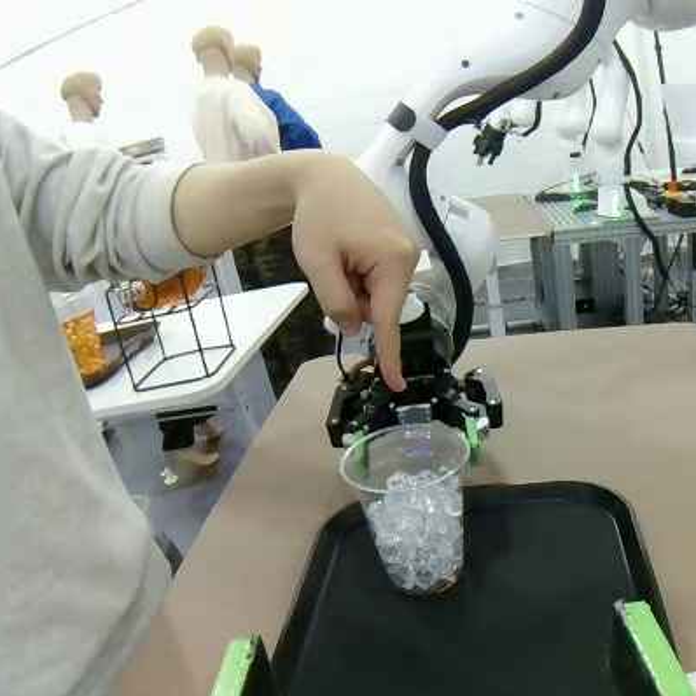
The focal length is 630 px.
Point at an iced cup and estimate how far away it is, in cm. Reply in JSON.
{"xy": [413, 494], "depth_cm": 42.0}
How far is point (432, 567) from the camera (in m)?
0.454
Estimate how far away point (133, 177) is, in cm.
45.7
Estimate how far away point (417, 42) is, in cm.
320.6
